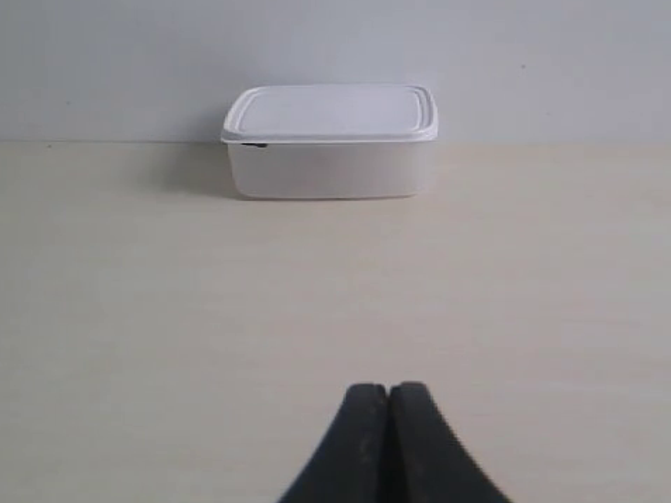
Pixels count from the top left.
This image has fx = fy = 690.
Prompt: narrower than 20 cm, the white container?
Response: Yes

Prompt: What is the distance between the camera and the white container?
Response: About 56.0 cm

